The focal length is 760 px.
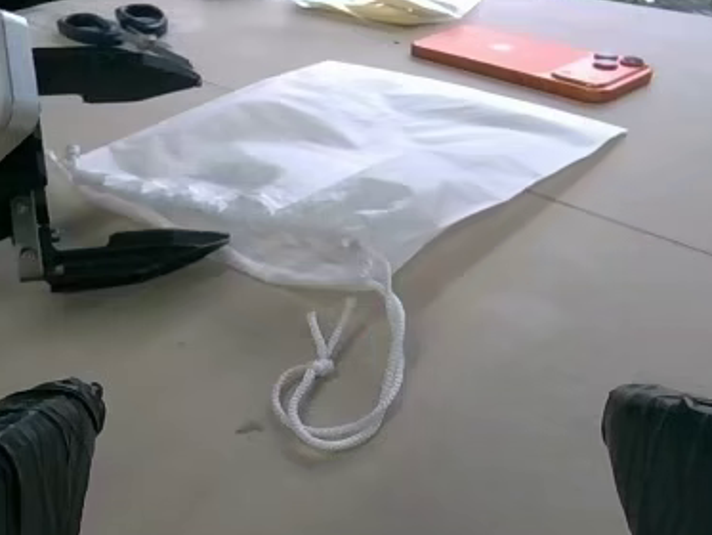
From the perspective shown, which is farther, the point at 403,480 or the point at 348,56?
the point at 348,56

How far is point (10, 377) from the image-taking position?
23.3cm

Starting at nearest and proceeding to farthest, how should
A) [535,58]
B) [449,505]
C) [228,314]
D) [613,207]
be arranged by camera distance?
[449,505] → [228,314] → [613,207] → [535,58]

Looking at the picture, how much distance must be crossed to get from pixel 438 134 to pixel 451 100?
0.163ft

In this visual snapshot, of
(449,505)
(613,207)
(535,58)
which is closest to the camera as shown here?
(449,505)

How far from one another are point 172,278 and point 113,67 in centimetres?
8.6

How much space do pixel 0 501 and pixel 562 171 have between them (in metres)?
0.34

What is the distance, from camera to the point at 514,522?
0.19m

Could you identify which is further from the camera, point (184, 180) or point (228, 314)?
point (184, 180)

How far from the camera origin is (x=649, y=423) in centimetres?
9.3

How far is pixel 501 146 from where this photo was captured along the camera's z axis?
15.24 inches

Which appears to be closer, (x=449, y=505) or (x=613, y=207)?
(x=449, y=505)

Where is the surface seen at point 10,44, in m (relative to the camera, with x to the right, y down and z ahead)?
(-0.107, -0.069, 0.225)

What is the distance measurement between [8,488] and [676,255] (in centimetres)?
29.4

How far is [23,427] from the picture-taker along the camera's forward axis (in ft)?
0.25

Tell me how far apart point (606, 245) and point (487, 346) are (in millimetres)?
90

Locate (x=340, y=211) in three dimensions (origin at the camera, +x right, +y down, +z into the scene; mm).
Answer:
(-7, -24, 328)

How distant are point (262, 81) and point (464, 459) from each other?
32.3cm

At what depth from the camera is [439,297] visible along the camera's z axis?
27.9 centimetres

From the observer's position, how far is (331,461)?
0.21m

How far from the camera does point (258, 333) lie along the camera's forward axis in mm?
259

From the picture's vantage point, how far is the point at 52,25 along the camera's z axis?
2.096 ft

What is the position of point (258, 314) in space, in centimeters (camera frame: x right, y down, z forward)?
(-3.6, 1.7, 26.8)
